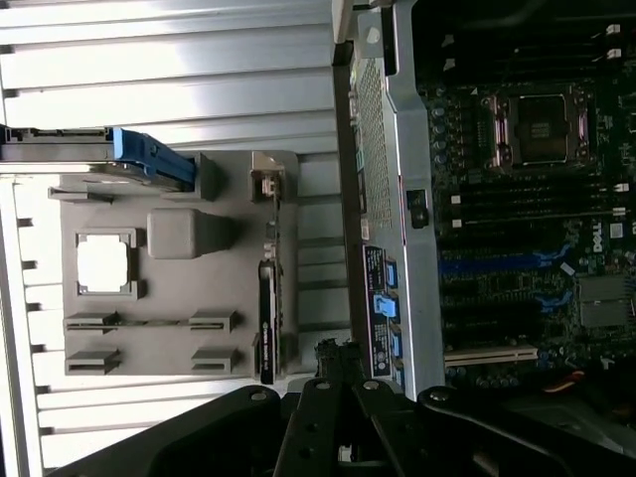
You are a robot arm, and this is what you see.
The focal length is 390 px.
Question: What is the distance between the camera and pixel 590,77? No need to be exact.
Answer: 34 centimeters

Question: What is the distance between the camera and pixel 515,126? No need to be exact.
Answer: 34 centimeters

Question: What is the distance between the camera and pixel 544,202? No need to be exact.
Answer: 35 centimeters

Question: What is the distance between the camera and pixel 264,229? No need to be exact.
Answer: 36 centimeters

